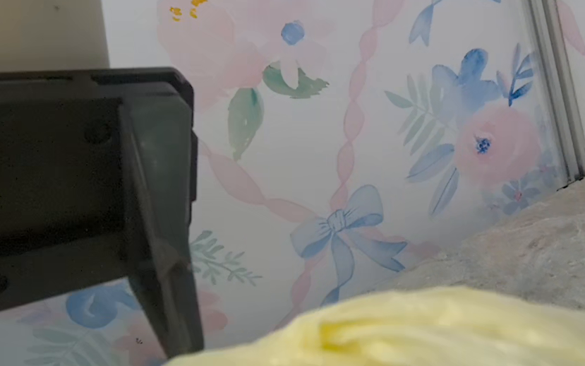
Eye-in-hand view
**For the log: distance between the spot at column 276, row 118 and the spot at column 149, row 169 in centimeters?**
~50.7 cm

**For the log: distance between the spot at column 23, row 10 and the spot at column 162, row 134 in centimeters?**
~4.8 cm

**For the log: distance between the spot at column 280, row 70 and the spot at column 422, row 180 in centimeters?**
~25.6 cm

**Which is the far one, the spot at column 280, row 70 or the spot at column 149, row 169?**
The spot at column 280, row 70

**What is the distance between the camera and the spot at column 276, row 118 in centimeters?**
~64.6 cm

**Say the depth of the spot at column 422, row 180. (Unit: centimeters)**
~69.2 cm

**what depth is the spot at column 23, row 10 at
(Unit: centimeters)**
~14.7 cm

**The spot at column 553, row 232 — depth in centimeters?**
~56.5 cm

